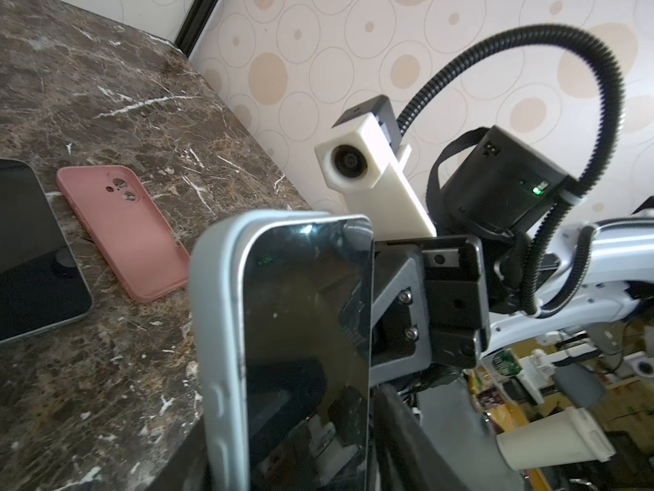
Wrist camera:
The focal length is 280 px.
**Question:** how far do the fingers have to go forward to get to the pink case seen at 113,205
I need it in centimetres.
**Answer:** 21.8 centimetres

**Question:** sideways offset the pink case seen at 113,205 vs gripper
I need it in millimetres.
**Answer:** 198 millimetres left

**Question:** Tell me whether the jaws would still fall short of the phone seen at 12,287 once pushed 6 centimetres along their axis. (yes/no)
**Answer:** Yes

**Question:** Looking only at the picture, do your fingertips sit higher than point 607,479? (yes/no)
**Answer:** Yes

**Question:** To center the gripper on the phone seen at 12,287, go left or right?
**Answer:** Left

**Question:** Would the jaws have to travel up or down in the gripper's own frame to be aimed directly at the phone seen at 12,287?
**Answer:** Down

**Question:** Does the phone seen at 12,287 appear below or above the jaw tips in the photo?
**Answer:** Above

